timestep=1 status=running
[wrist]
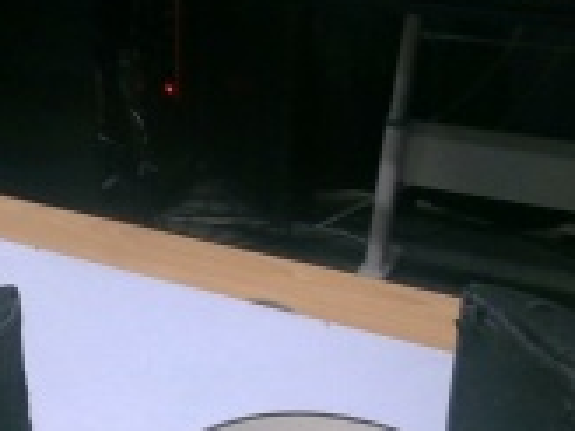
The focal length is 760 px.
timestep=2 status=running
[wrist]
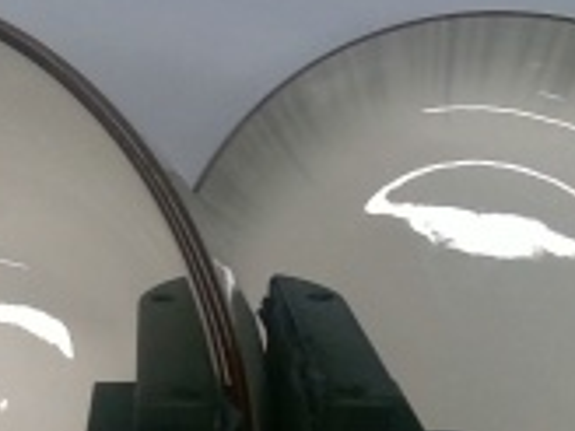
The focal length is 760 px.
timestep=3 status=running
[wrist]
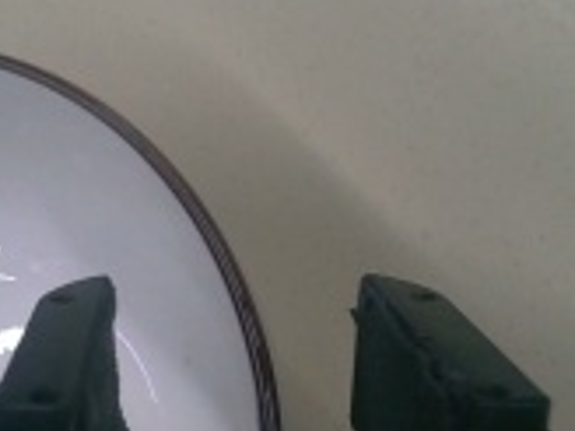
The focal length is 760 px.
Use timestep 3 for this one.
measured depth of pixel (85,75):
0.17 m
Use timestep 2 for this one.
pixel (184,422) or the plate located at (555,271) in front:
pixel (184,422)
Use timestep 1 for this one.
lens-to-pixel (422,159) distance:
1.78 m
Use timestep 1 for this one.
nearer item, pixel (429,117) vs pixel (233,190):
pixel (429,117)
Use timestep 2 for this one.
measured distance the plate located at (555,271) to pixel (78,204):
0.16 m
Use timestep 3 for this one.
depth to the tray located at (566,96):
0.15 m
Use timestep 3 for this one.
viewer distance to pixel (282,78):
0.16 m
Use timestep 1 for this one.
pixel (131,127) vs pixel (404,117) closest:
pixel (404,117)
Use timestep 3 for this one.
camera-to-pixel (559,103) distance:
0.15 m
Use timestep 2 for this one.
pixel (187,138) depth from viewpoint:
0.26 m
